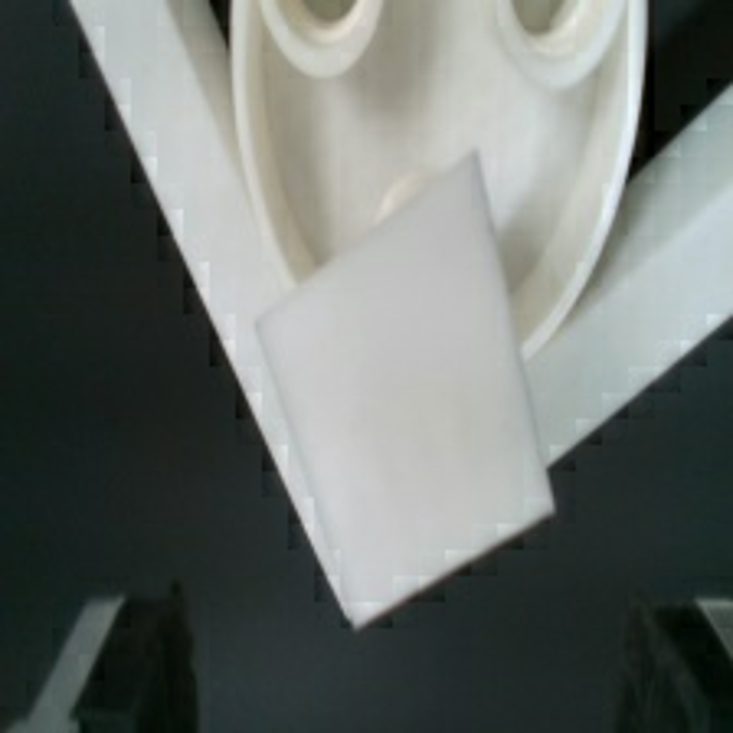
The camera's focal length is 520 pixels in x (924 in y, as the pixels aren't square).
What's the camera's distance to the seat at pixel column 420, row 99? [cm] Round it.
15 cm
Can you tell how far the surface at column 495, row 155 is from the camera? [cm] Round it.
15 cm
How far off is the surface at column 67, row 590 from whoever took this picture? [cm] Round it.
20 cm
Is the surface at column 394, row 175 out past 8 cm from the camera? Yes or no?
Yes
